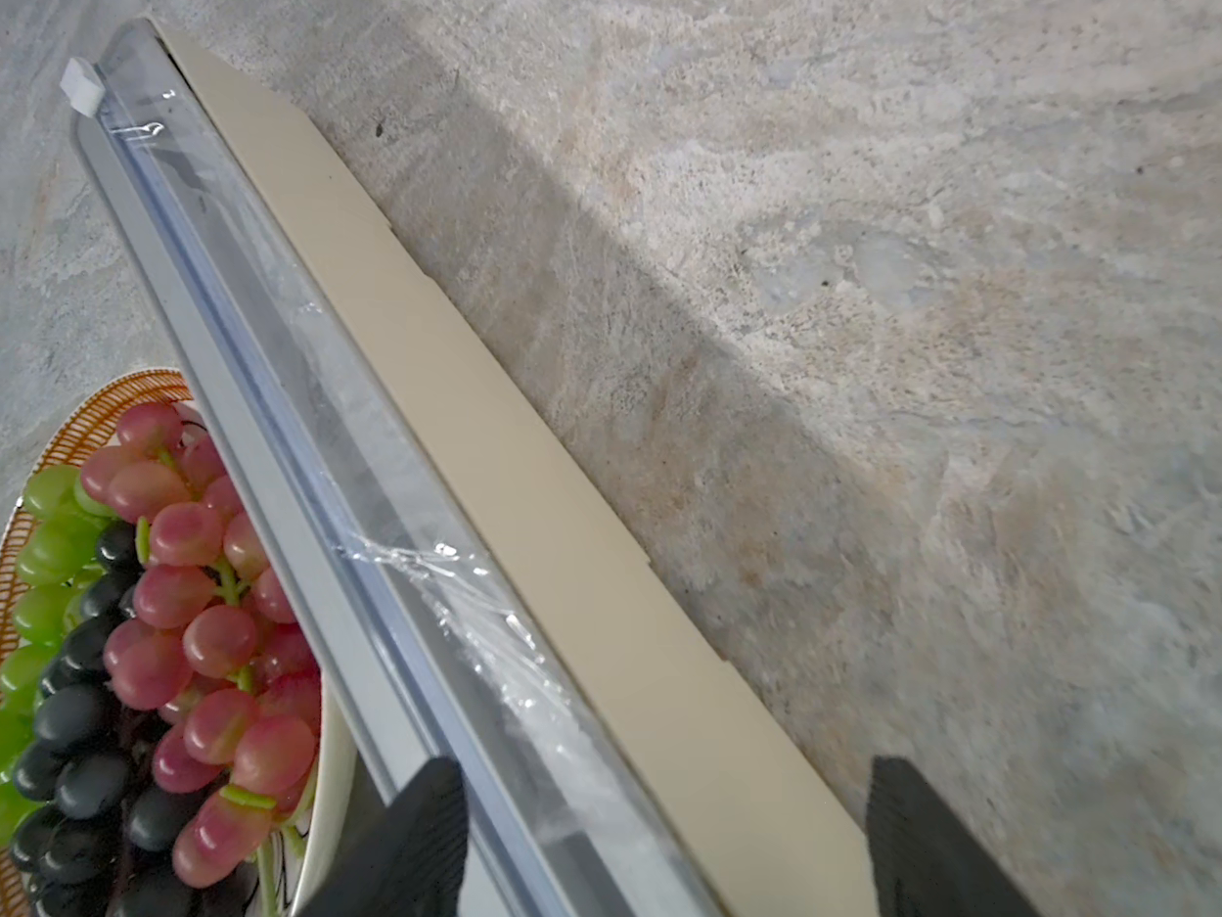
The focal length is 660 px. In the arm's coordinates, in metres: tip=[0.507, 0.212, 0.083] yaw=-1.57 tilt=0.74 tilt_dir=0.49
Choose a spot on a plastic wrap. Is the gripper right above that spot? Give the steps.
Plastic wrap: at (585, 872)
Spot straight below the gripper: (796, 696)
Offset right in the picture ~ -0.017 m
Offset up in the picture ~ -0.014 m
Picture right, in the arm's axes = (cos(yaw), sin(yaw)) = (cos(-1.57), sin(-1.57)) = (0.001, -1.000)
Picture up, in the arm's axes = (-sin(yaw), cos(yaw)) = (1.000, 0.001)
Move = offset right * picture right + offset up * picture up = -0.017 * (0.001, -1.000) + (-0.014) * (1.000, 0.001) = (-0.014, 0.017) m
New position = tip + move = (0.507, 0.212) + (-0.014, 0.017) = (0.493, 0.229) m
Distance to move = sqrt((-0.014)**2 + 0.017**2) = 0.022 m
Lined up (within 0.02 m)? 0.022 >= 0.02, so no
